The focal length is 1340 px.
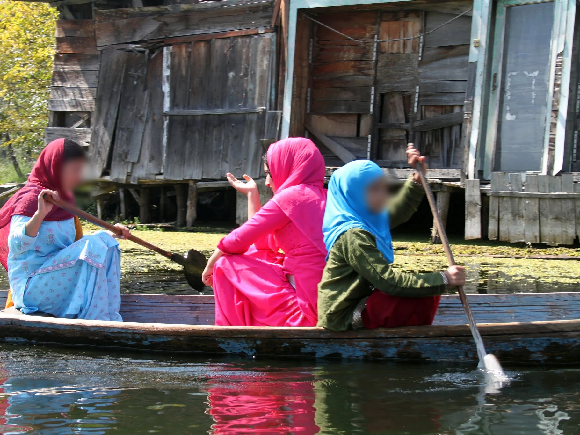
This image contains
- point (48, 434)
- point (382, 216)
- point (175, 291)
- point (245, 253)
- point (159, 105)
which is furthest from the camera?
point (159, 105)

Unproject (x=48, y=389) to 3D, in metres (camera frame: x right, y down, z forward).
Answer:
(-1.26, 0.90, 7.01)

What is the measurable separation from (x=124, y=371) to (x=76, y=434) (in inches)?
79.4

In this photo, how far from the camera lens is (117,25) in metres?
22.4

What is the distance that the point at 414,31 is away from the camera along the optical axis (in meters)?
20.3

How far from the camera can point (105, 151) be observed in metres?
22.6

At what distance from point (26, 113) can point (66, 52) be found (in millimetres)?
9992

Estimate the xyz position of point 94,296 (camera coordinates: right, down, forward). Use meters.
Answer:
(-1.33, 0.54, 9.13)

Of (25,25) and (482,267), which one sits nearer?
(482,267)

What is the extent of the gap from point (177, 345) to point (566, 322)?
2503 millimetres

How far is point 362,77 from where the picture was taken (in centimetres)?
2105

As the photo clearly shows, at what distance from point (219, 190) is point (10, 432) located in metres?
19.5

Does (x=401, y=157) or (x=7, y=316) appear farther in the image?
(x=401, y=157)

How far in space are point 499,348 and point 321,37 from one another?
14.2 metres

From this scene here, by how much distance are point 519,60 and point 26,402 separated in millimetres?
12663

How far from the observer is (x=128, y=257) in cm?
1697

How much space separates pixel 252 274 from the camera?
8.22 m

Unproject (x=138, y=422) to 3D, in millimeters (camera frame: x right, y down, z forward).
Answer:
(-678, 917, 6008)

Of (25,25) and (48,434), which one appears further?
(25,25)

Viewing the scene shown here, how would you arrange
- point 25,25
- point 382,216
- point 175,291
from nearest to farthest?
point 382,216
point 175,291
point 25,25

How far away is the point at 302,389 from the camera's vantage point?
700 cm

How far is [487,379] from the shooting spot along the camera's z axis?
281 inches

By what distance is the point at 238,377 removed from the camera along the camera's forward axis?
24.6ft
